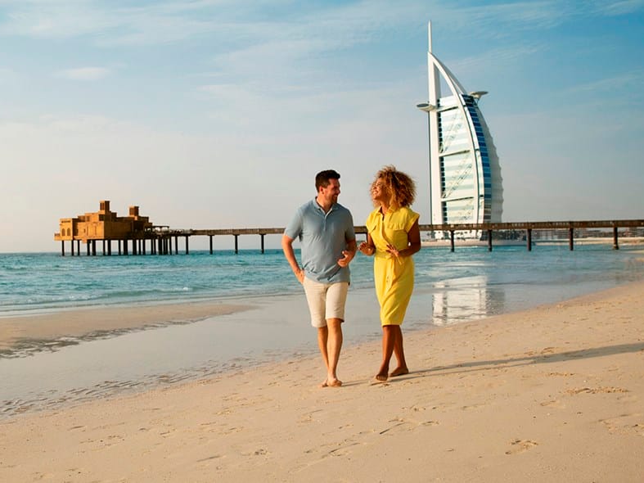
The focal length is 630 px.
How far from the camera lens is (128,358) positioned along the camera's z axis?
638 cm

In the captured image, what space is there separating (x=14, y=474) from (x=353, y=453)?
1.57 meters

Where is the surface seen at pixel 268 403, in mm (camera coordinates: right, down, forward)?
(-347, 1049, 4069)

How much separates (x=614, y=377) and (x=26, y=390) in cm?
429

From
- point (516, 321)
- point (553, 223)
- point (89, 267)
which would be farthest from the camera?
point (553, 223)

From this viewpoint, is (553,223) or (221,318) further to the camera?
(553,223)

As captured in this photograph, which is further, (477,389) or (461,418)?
(477,389)

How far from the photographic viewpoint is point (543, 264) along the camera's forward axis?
98.2 ft

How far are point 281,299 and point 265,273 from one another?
1408 centimetres

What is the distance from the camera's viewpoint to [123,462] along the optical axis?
9.52 ft

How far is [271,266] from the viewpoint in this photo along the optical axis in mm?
36297

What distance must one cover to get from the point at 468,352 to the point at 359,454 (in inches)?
124

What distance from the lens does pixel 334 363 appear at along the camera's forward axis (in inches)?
176

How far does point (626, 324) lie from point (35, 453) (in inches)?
236

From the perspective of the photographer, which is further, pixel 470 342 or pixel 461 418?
pixel 470 342

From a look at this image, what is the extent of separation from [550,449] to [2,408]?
11.9ft

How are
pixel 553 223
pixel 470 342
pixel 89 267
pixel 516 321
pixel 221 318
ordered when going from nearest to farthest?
pixel 470 342
pixel 516 321
pixel 221 318
pixel 89 267
pixel 553 223

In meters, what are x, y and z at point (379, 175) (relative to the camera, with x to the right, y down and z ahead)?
(0.40, -0.47, 4.50)

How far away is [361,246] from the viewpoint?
4.39 m

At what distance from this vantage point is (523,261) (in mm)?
34899

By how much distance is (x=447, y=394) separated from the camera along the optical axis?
3892 millimetres

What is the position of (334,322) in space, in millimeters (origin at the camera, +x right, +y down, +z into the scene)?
(83, 573, 4438)

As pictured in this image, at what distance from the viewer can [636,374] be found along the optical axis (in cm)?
413
